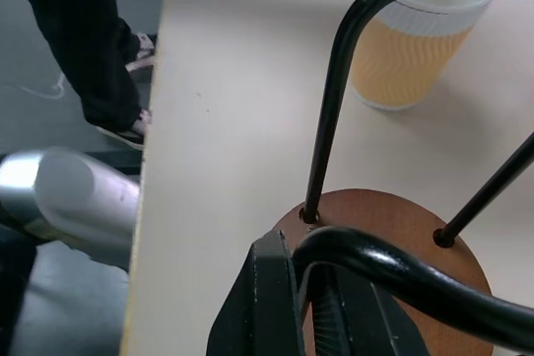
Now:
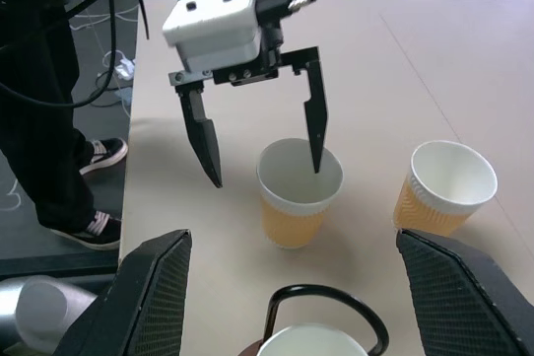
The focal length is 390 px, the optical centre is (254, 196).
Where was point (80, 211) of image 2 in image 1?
[125, 108]
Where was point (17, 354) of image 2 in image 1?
[39, 232]
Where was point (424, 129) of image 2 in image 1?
out of view
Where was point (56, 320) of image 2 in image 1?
[82, 200]
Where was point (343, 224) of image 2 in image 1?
[467, 82]
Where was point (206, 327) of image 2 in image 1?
[265, 205]
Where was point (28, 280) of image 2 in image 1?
[48, 149]
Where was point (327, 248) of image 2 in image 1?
[443, 112]
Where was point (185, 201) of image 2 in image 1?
[241, 44]
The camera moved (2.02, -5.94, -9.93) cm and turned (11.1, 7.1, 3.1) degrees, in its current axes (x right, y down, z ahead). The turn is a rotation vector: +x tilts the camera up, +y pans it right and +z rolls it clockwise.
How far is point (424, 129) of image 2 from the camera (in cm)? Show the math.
Match in image 1: out of view, so can't triangulate
Depth by eye ≈ 48.7 cm
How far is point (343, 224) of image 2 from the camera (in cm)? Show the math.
Match in image 1: (467, 82)
Lens distortion: small
Corrected for the turn = (467, 82) rotated by (-11.1, -7.1, -3.1) degrees = (398, 156)
Parallax in y = 156 - 224 = -68 px
Pixels from centre = 156 - 196 = -40 px
Depth = (focal length * move down - pixels from centre * move ahead) / parallax = (390 * (-5.94) - (-40) * (-9.93)) / (-68) = (-2316.6 - 397.2) / (-68) = -2713.8 / (-68) = 39.9 cm
